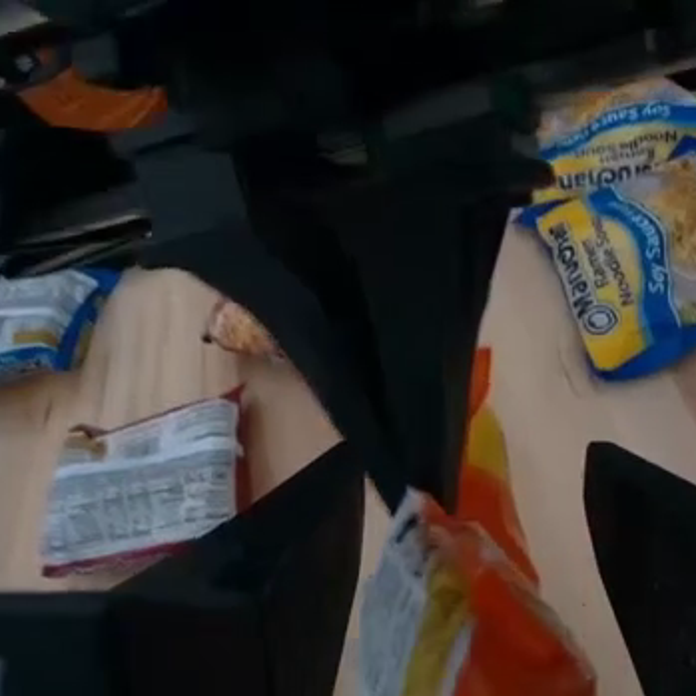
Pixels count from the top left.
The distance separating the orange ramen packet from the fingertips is 2.6 cm.
